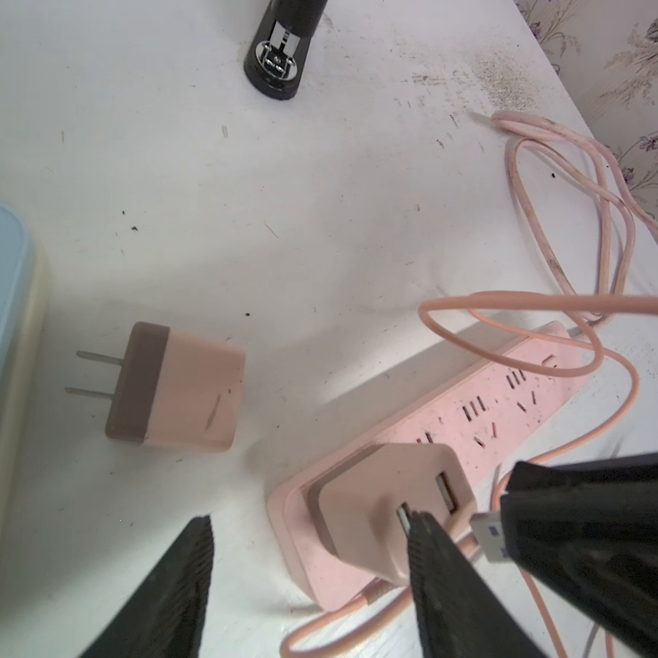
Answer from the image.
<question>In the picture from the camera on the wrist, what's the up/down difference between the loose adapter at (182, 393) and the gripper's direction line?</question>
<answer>Up 0.2 inches</answer>
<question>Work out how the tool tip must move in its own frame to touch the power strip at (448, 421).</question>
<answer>Right 2.6 inches, down 1.4 inches, forward 3.3 inches</answer>
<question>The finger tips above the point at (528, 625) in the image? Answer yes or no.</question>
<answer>Yes</answer>
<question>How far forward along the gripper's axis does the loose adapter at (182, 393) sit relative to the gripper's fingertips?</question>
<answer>1.9 inches</answer>
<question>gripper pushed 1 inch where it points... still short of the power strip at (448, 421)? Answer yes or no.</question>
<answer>Yes</answer>
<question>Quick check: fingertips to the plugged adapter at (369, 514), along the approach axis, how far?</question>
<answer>0.4 inches</answer>
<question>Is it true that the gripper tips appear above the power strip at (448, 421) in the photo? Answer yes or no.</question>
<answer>No</answer>
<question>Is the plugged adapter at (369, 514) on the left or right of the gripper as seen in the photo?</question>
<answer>Right</answer>
